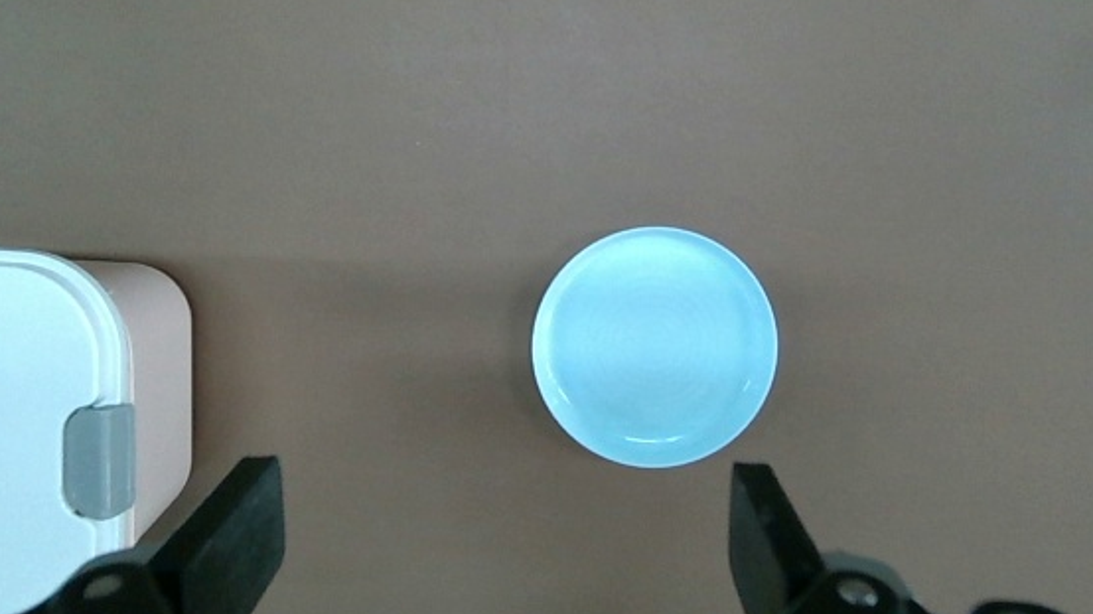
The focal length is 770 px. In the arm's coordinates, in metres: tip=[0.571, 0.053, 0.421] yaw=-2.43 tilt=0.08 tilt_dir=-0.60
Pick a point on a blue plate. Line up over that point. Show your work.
Blue plate: pixel (657, 328)
Going straight down, the gripper lands at: (556, 259)
Gap right in the picture ≈ 0.078 m
Gap up in the picture ≈ -0.054 m
Picture right, in the arm's axes = (cos(yaw), sin(yaw)) = (cos(-2.43), sin(-2.43)) = (-0.757, -0.653)
Picture up, in the arm's axes = (-sin(yaw), cos(yaw)) = (0.653, -0.757)
Move = gap right × picture right + gap up × picture up = 0.078 × (-0.757, -0.653) + (-0.054) × (0.653, -0.757) = (-0.094, -0.010) m
Target = tip + move = (0.571, 0.053) + (-0.094, -0.010) = (0.477, 0.043) m
Length of the move = √((-0.094)² + (-0.010)²) = 0.095 m
Lined up before moving (within 0.02 m)? 0.095 ≥ 0.02, so no
